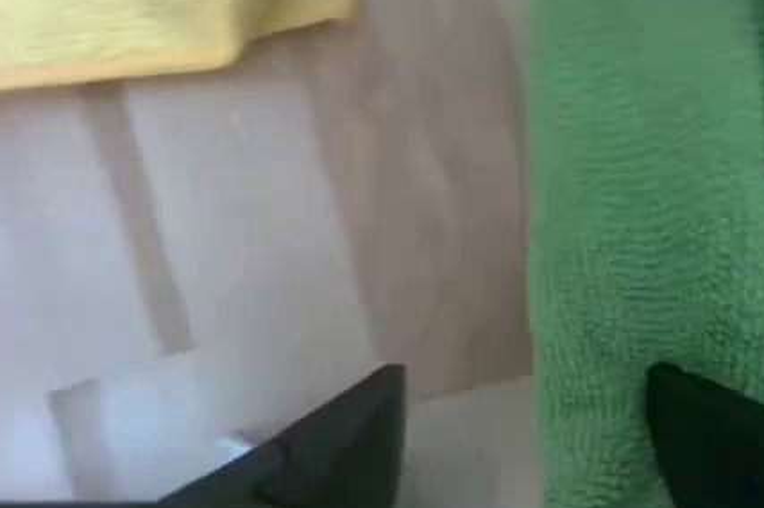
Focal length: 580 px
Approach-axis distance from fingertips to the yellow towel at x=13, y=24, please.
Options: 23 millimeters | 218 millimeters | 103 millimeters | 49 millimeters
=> 49 millimeters
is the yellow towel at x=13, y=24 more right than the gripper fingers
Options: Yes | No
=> No
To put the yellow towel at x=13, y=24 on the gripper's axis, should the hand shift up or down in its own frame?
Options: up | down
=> up
